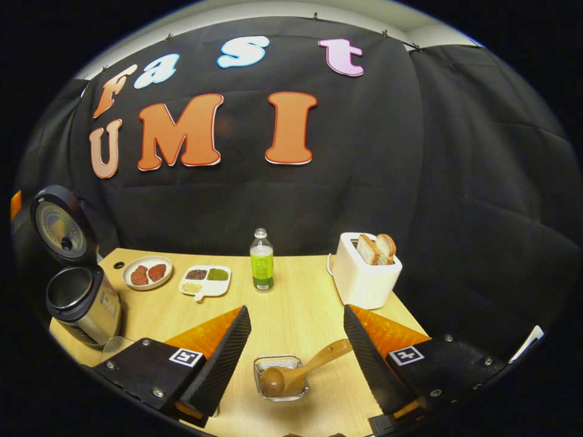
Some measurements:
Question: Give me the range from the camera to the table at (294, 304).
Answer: 47.5 cm

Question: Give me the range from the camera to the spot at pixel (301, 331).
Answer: 38.1 cm

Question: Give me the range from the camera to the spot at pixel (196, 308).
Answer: 43.2 cm

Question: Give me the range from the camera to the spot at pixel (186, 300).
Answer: 45.5 cm

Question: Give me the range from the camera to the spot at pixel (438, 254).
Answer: 60.4 cm

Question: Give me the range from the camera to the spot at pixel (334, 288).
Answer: 54.0 cm

